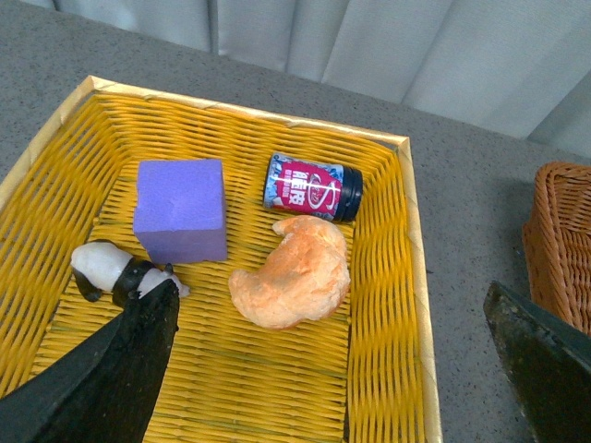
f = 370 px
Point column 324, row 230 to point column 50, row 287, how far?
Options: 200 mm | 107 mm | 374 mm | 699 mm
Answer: 200 mm
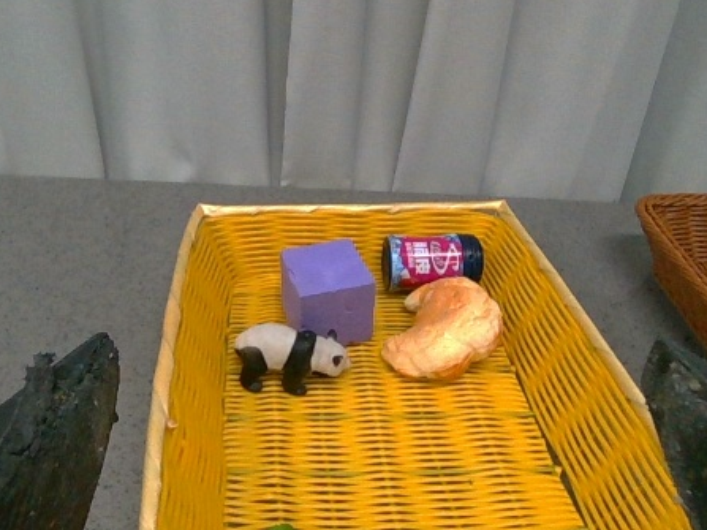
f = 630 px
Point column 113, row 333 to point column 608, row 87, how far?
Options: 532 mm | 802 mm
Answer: 532 mm
